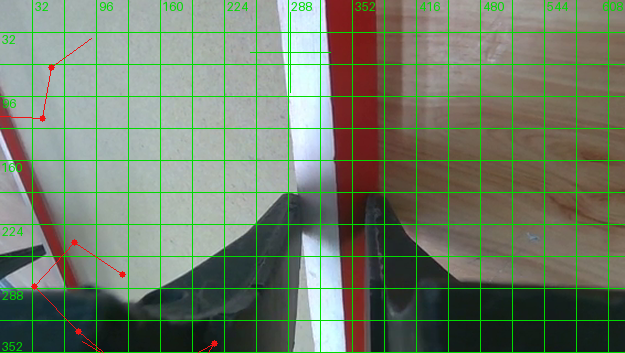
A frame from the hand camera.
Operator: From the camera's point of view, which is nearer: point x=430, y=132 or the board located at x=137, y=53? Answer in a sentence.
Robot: It looks like point x=430, y=132 is nearer.
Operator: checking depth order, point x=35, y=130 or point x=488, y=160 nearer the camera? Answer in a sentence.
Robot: That would be point x=488, y=160.
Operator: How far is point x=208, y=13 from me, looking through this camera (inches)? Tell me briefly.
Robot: 6.2 inches, roughly.
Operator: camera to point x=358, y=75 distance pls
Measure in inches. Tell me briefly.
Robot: Approximately 4.9 inches.
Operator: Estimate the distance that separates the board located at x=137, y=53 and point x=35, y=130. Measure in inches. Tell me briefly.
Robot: Estimated: 6.8 inches.
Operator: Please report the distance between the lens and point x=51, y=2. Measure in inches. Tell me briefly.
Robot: 9.0 inches or so.
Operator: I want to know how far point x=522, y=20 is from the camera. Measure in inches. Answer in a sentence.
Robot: It's roughly 3.8 inches from the lens.
